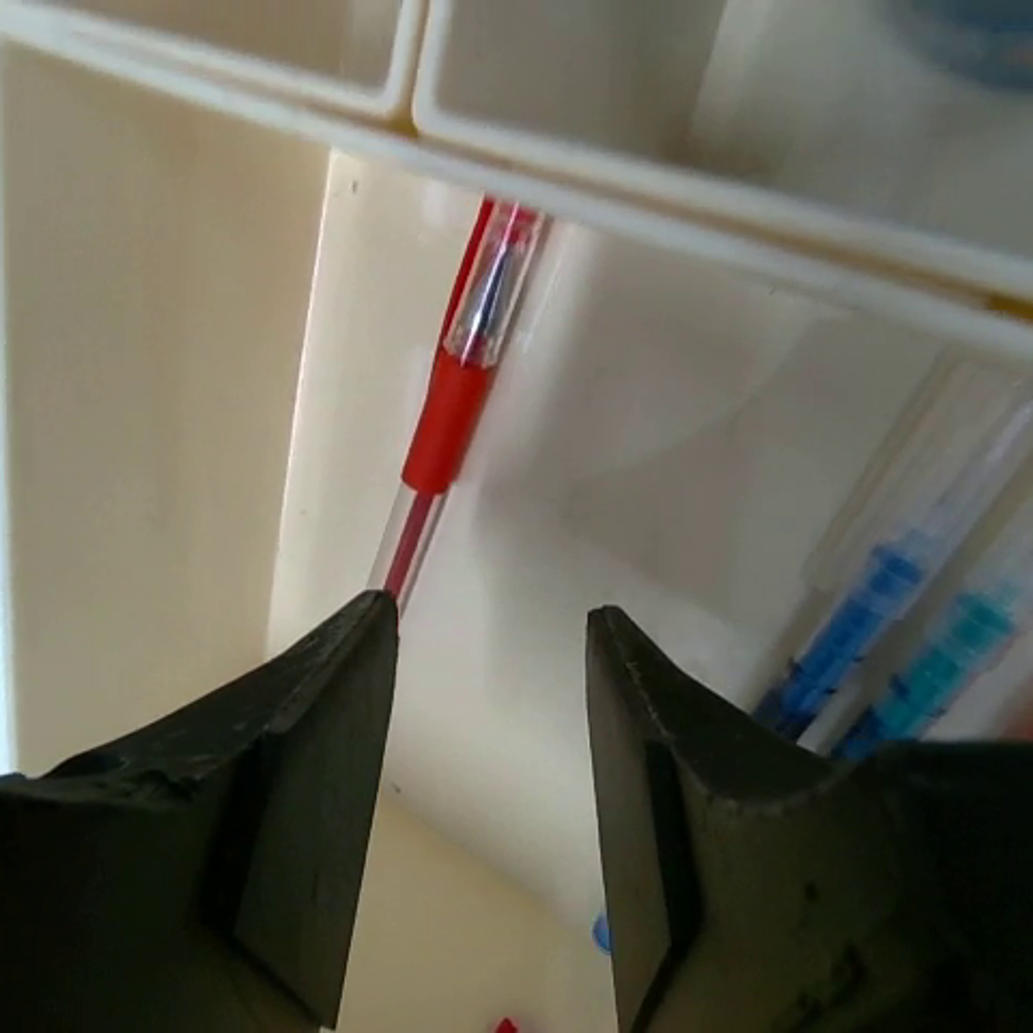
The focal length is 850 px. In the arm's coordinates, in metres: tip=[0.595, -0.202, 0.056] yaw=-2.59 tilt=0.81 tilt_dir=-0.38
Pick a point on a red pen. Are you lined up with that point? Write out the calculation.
Red pen: at (500, 252)
Where the gripper would land if it went straight down: (566, 575)
Gap right in the picture ≈ -0.011 m
Gap up in the picture ≈ 0.063 m
Picture right, in the arm's axes = (cos(yaw), sin(yaw)) = (cos(-2.59), sin(-2.59)) = (-0.852, -0.524)
Picture up, in the arm's axes = (-sin(yaw), cos(yaw)) = (0.524, -0.852)
Move = gap right · picture right + gap up · picture up = -0.011 · (-0.852, -0.524) + 0.063 · (0.524, -0.852) = (0.042, -0.048) m
New position = tip + move = (0.595, -0.202) + (0.042, -0.048) = (0.637, -0.250) m
Distance to move = √(0.042² + (-0.048)²) = 0.064 m
Lined up (within 0.02 m)? 0.064 ≥ 0.02, so no
